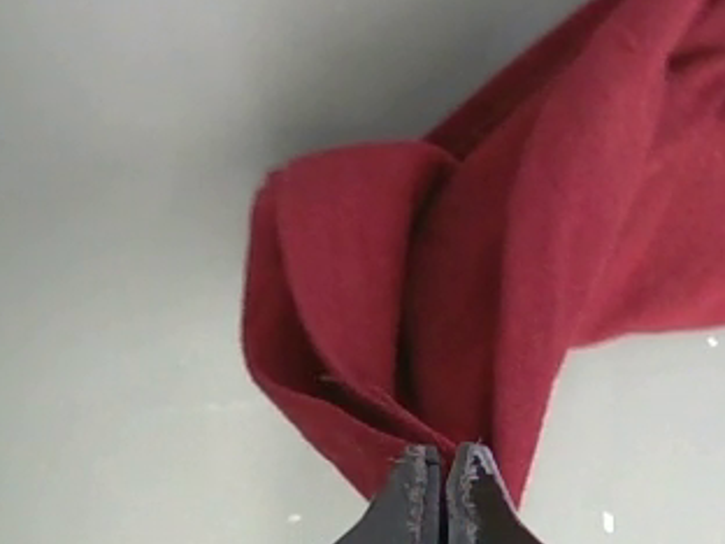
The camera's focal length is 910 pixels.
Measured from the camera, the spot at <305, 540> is 0.311 metres away.
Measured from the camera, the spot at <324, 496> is 0.312 metres away.
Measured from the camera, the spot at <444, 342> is 0.244 metres away.
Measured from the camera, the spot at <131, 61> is 0.269 metres away.
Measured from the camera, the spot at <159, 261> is 0.279 metres away.
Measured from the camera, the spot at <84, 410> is 0.275 metres away.
